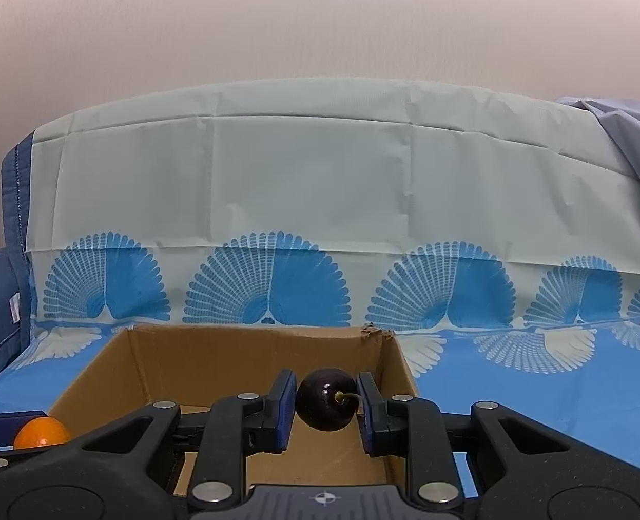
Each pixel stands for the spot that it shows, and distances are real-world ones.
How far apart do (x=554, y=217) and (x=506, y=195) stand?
114 millimetres

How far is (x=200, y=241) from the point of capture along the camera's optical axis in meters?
0.614

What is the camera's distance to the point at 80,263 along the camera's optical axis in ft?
1.973

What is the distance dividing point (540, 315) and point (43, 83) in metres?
1.235

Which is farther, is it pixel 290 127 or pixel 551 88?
pixel 551 88

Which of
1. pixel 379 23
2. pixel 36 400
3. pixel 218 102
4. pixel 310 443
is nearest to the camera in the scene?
pixel 310 443

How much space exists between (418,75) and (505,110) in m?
0.207

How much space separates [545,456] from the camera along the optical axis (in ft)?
0.190

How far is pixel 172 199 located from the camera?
60.9 cm

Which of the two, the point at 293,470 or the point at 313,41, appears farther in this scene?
the point at 313,41

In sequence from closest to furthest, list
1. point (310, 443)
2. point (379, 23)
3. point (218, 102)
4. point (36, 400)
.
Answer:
point (310, 443) < point (36, 400) < point (218, 102) < point (379, 23)

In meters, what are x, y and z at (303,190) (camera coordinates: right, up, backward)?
(-0.027, 0.114, -0.617)

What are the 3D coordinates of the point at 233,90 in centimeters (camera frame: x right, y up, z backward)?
(-14.9, 29.5, -60.8)

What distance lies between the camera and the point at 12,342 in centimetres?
54.0

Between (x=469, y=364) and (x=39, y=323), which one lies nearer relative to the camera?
(x=469, y=364)

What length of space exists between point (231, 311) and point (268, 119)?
12.85 inches

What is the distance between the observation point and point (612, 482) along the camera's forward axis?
1.76 inches

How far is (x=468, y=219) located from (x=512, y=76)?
411mm

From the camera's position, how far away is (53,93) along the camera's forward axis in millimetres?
702

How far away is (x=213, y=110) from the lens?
1.982 feet

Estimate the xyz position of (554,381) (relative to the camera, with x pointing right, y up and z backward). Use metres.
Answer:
(0.345, -0.171, -0.466)

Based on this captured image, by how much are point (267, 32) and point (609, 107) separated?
0.762 metres

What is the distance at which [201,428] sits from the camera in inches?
3.29
